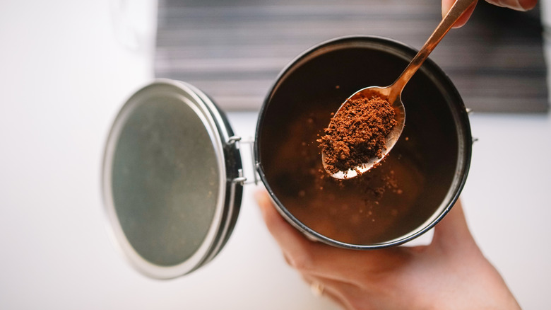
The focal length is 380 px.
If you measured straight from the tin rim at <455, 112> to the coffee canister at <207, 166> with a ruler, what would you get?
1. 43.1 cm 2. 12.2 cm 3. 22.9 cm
2. 12.2 cm
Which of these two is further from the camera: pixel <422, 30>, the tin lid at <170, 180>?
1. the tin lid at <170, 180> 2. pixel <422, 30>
2. pixel <422, 30>
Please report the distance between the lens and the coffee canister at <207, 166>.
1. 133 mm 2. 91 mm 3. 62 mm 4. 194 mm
4. 194 mm
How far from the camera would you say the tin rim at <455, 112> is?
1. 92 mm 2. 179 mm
2. 179 mm
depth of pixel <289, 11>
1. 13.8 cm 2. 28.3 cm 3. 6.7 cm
2. 28.3 cm
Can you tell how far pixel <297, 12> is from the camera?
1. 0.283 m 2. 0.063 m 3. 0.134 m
1. 0.283 m
